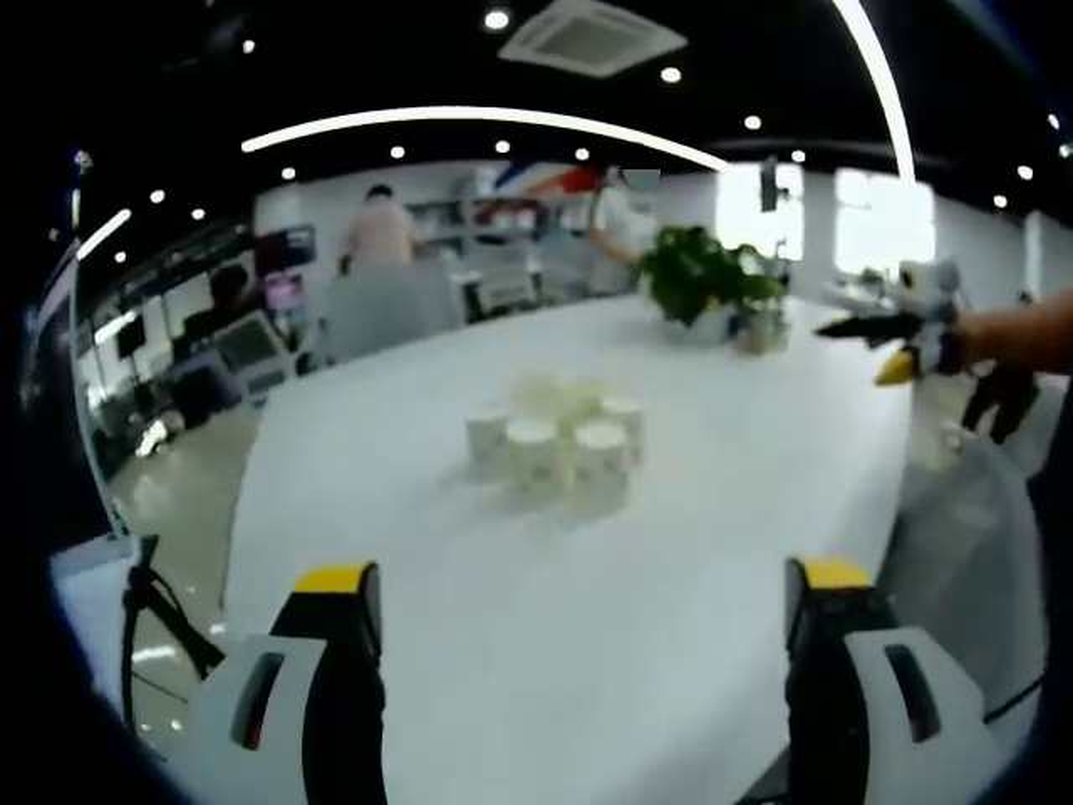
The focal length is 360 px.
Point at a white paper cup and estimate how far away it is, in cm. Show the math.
Location: (601, 443)
Edge pixels: (574, 466), (629, 466)
Apparent size = 629 - 574 = 55 px
Physical size ≈ 5.4 cm
Depth = focal length · physical size / apparent size = 360 · 5.4 / 55 = 35.3 cm
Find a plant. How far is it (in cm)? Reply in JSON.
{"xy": [691, 269], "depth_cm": 72.5}
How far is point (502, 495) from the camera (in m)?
0.398
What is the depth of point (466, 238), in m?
4.580
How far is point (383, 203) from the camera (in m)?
1.828
